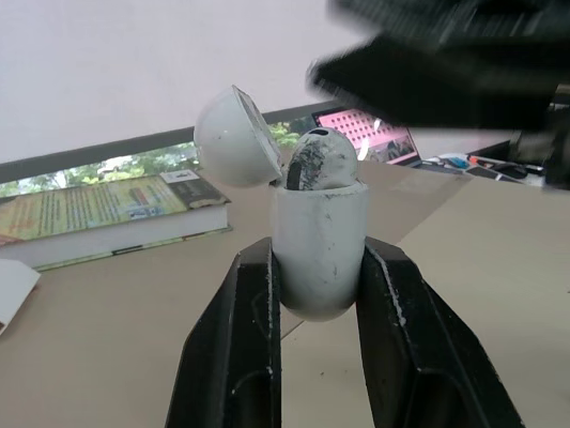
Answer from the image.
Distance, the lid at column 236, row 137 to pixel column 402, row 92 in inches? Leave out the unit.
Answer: 1.5
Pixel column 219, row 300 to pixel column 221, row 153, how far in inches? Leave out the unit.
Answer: 1.1
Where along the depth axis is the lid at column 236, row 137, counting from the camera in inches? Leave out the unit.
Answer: 3.2
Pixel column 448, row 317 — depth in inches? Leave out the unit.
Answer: 2.6
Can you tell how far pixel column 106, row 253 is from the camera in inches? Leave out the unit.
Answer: 14.1
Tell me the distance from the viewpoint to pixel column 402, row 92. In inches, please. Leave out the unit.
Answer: 3.6
